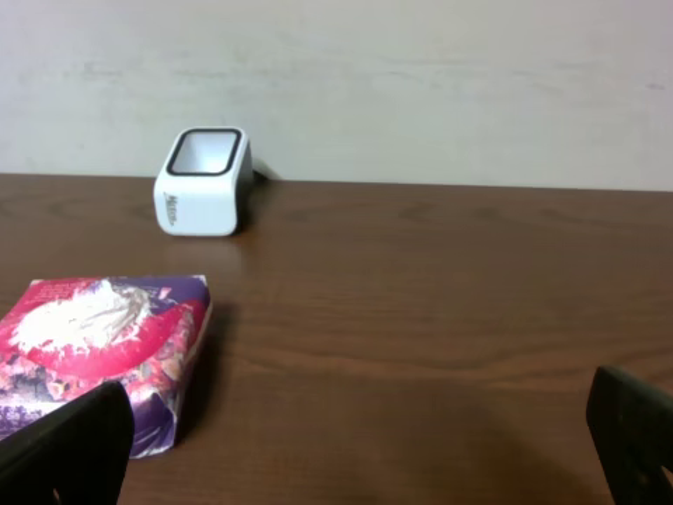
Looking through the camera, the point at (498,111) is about 54.2 centimetres away.
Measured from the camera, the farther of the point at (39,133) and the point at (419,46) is the point at (39,133).
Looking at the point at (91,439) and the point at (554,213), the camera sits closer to the point at (91,439).
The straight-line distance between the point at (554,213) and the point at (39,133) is 68.6 centimetres.
